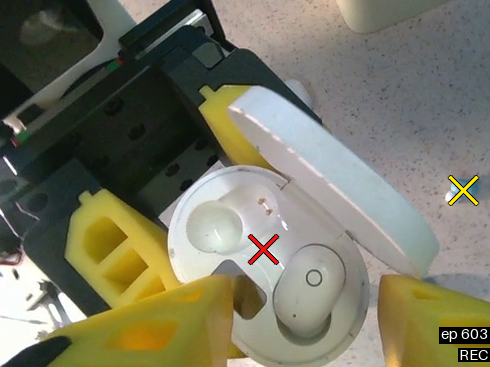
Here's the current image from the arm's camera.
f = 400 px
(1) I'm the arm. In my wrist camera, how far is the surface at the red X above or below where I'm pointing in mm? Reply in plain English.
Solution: For the arm to point straight at the surface at the red X, its up/down shift in the gripper's own frame is 3 millimetres up.
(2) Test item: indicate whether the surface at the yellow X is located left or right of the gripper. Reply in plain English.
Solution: Relative to my fingers, the surface at the yellow X is on my right.
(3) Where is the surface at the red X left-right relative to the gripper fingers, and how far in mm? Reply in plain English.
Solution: Lining my fingers up with the surface at the red X takes a sideways move of 11 millimetres to the left.
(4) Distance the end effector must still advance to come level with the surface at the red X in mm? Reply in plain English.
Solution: Only counting the approach direction, the surface at the red X is forward of the fingertip plane by 13 millimetres.
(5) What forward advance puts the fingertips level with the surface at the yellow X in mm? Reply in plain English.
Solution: Looking down the gripper's axis, the fingertips are behind the surface at the yellow X by 215 millimetres.
